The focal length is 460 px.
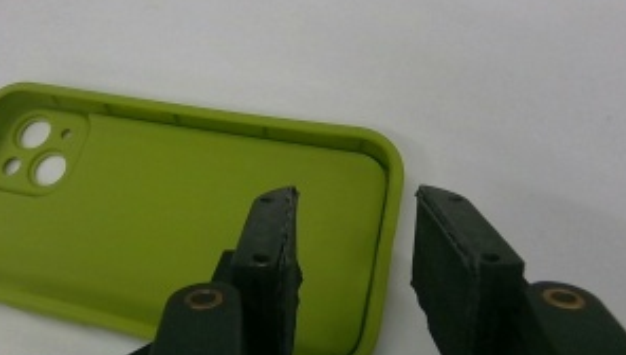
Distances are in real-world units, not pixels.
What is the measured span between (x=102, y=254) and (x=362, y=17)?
12.7cm

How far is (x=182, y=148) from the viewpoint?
164 millimetres

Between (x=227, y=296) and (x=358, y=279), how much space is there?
0.074m

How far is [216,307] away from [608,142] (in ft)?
0.453

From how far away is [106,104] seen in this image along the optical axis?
17.0cm

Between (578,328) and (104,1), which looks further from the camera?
(104,1)

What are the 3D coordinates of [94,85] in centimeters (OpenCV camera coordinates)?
(-8.6, -3.6, 18.2)

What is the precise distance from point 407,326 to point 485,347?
0.195 ft

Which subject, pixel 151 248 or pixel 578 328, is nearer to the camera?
pixel 578 328

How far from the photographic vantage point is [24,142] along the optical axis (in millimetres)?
175

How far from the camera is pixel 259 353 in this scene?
0.252 ft

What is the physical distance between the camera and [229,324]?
0.063 meters

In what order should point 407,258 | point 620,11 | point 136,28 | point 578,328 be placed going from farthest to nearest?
point 136,28 → point 620,11 → point 407,258 → point 578,328

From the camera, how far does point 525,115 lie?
0.504ft

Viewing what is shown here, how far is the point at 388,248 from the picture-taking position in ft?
0.456

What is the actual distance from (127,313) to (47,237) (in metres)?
0.042

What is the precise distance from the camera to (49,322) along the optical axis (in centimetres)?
14.5

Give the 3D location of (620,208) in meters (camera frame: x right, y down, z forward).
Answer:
(0.093, 0.009, 0.137)

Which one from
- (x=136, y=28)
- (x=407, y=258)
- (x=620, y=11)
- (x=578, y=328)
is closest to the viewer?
(x=578, y=328)

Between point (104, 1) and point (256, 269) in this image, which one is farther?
point (104, 1)

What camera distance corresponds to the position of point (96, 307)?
144 mm

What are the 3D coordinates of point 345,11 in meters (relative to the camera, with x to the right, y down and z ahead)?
(0.013, -0.064, 0.181)
